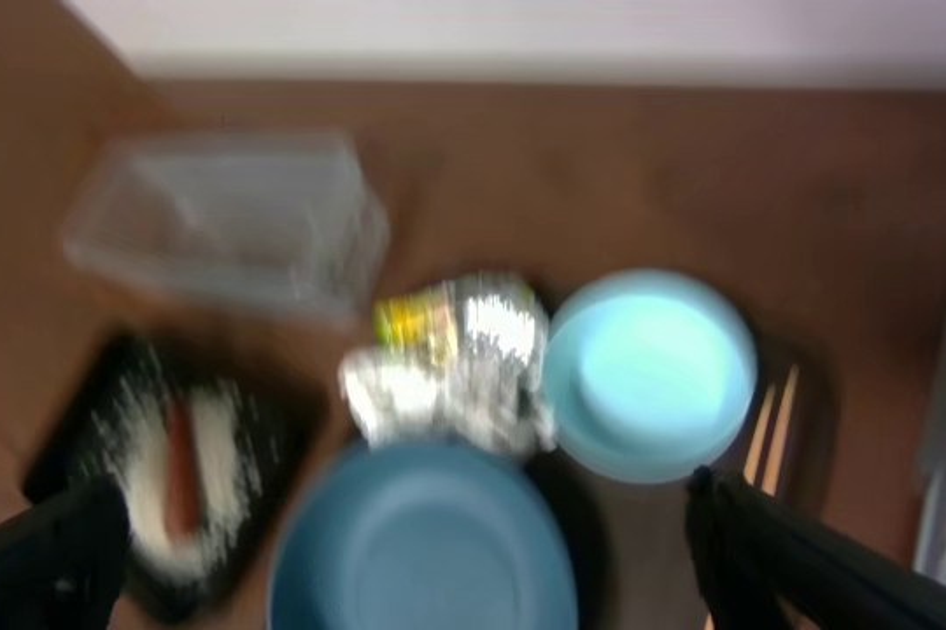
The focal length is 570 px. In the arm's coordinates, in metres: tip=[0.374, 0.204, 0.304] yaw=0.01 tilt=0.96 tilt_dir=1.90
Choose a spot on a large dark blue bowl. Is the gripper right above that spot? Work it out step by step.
Large dark blue bowl: pixel (421, 548)
Where the gripper would land: (605, 575)
Gap right in the picture ≈ -0.120 m
Gap up in the picture ≈ 0.018 m
Picture right, in the arm's axes = (cos(yaw), sin(yaw)) = (cos(0.01), sin(0.01)) = (1.000, 0.010)
Picture up, in the arm's axes = (-sin(yaw), cos(yaw)) = (-0.010, 1.000)
Move = gap right × picture right + gap up × picture up = -0.120 × (1.000, 0.010) + 0.018 × (-0.010, 1.000) = (-0.120, 0.017) m
New position = tip + move = (0.374, 0.204) + (-0.120, 0.017) = (0.254, 0.221) m
Distance to move = √((-0.120)² + 0.017²) = 0.121 m
Lined up (within 0.02 m)? 0.121 ≥ 0.02, so no
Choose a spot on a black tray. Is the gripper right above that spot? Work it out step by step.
Black tray: pixel (281, 412)
Where the gripper would land: (605, 575)
Gap right in the picture ≈ -0.245 m
Gap up in the picture ≈ 0.130 m
Picture right, in the arm's axes = (cos(yaw), sin(yaw)) = (cos(0.01), sin(0.01)) = (1.000, 0.010)
Picture up, in the arm's axes = (-sin(yaw), cos(yaw)) = (-0.010, 1.000)
Move = gap right × picture right + gap up × picture up = -0.245 × (1.000, 0.010) + 0.130 × (-0.010, 1.000) = (-0.246, 0.128) m
New position = tip + move = (0.374, 0.204) + (-0.246, 0.128) = (0.128, 0.332) m
Distance to move = √((-0.246)² + 0.128²) = 0.277 m
Lined up (within 0.02 m)? 0.277 ≥ 0.02, so no
